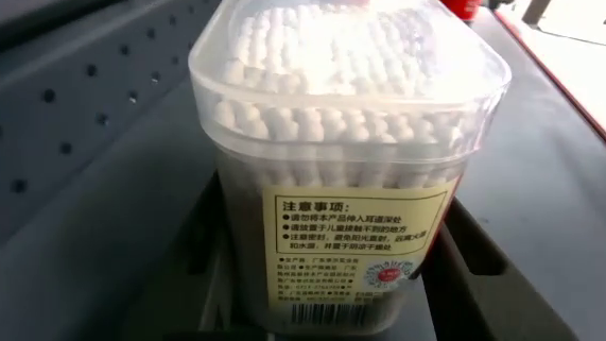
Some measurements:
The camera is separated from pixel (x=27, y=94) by 139 millimeters.
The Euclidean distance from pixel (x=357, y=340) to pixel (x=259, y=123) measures 59 millimeters.
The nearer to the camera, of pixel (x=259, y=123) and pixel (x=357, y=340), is pixel (x=259, y=123).
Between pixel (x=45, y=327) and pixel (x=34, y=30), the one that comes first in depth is pixel (x=45, y=327).
